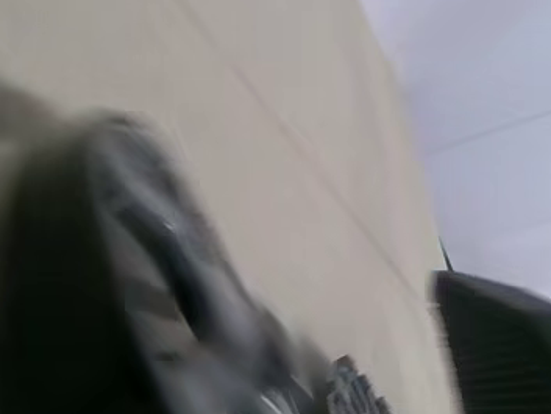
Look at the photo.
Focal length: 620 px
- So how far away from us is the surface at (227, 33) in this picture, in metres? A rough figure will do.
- 0.23 m
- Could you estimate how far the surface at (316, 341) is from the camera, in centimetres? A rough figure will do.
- 22 cm
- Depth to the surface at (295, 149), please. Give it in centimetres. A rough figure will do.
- 27 cm
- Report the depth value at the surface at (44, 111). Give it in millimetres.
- 107 mm
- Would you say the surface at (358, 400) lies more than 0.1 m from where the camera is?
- Yes
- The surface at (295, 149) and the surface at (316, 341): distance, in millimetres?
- 87 mm
